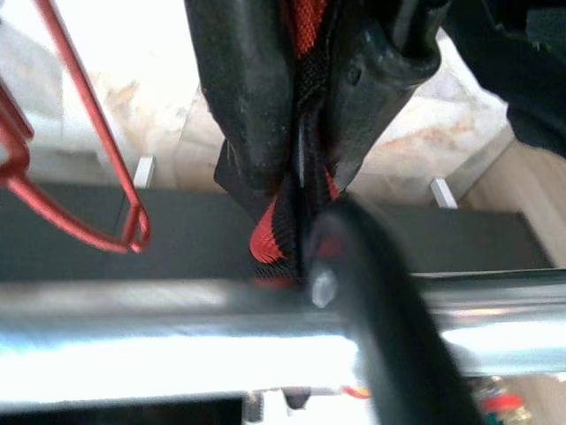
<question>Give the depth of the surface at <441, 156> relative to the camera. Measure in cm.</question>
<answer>113.5</answer>
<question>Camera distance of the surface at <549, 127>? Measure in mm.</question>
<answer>268</answer>
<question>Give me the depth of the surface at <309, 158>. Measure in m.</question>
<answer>0.061</answer>
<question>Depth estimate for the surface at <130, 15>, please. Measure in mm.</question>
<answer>761</answer>
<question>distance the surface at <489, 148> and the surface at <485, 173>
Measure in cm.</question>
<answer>9.2</answer>
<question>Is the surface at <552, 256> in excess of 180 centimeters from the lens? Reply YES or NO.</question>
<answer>NO</answer>
